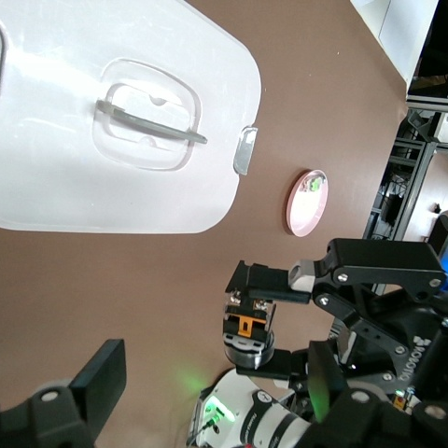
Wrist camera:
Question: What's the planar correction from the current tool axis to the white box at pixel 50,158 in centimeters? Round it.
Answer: 14 left; 11 up

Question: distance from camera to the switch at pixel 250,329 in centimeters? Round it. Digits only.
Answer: 21

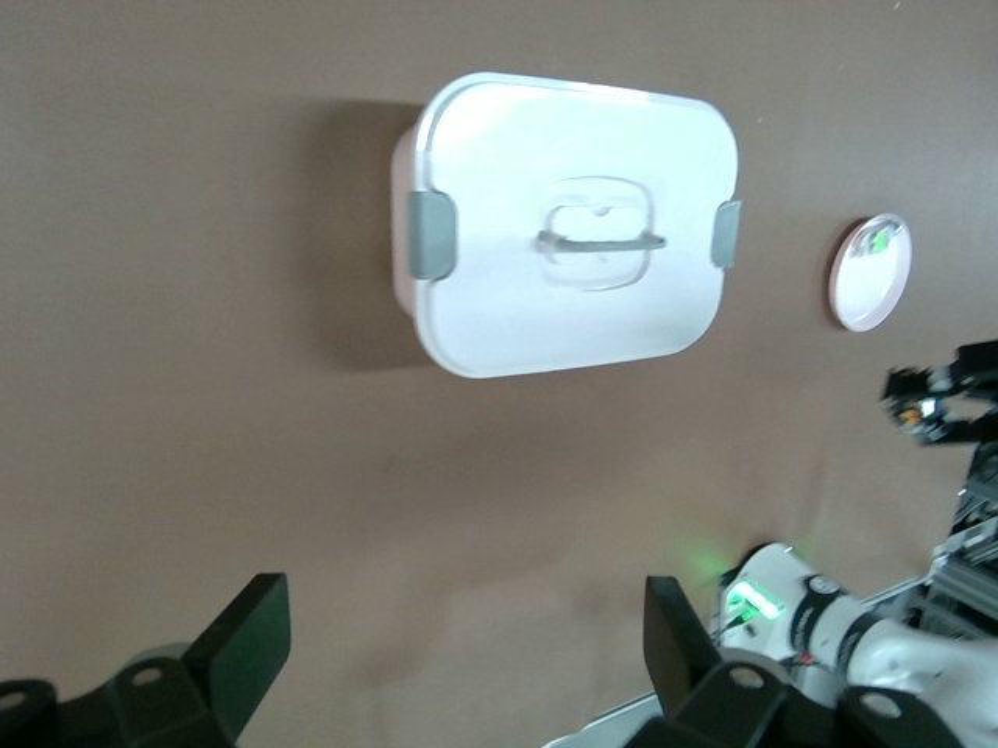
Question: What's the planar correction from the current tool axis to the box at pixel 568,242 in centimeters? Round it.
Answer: 6 right; 15 up

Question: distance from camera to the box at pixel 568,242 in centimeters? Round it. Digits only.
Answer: 51

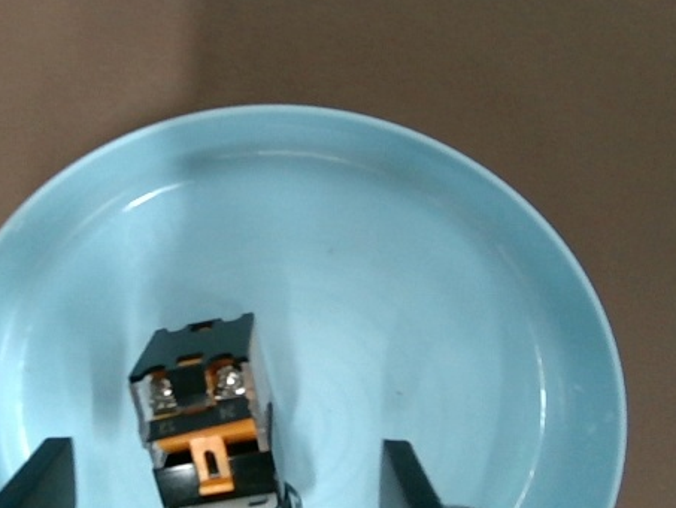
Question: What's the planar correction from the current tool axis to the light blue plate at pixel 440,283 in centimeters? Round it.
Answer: 6 right; 6 up

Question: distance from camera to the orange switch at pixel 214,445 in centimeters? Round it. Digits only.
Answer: 14

